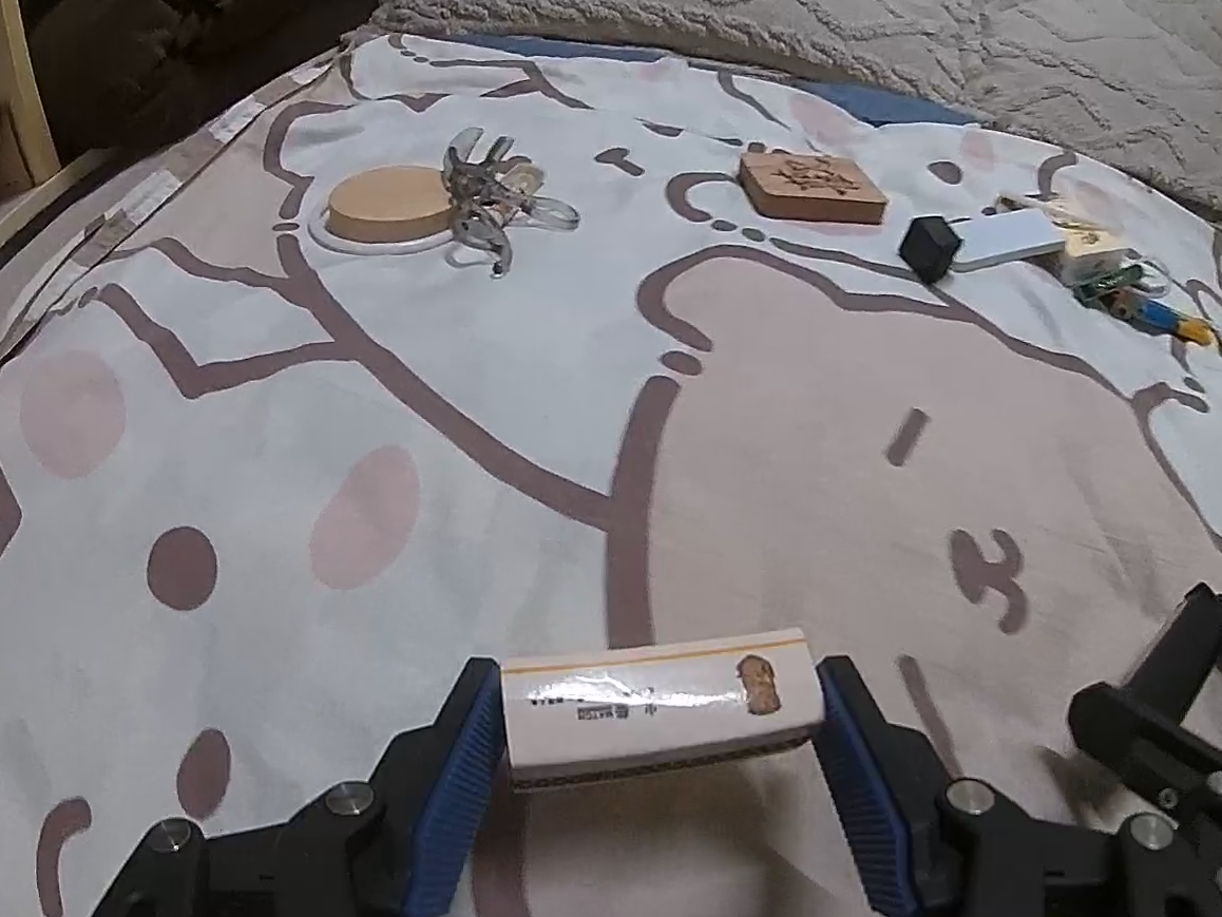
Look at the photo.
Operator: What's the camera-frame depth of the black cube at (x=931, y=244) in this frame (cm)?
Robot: 28.1cm
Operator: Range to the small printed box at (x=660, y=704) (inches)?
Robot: 4.0in
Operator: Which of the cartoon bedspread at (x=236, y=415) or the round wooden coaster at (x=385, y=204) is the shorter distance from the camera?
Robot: The cartoon bedspread
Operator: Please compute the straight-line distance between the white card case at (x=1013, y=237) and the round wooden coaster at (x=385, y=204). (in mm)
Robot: 328mm
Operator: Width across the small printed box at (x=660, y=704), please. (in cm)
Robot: 2.0cm
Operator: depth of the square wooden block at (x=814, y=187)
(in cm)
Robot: 31.8cm
